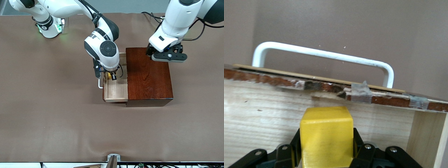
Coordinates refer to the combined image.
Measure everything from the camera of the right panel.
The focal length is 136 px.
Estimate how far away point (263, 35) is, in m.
0.27
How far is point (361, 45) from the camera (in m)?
0.30
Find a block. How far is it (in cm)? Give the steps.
Pixel: (326, 138)
Endpoints: (300, 137), (353, 137)
Apparent size = 353 - 300 = 53 px
True size ≈ 4.9 cm
Distance = focal length · true size / apparent size = 136 · 4.9 / 53 = 12.6 cm
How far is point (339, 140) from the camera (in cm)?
12.6
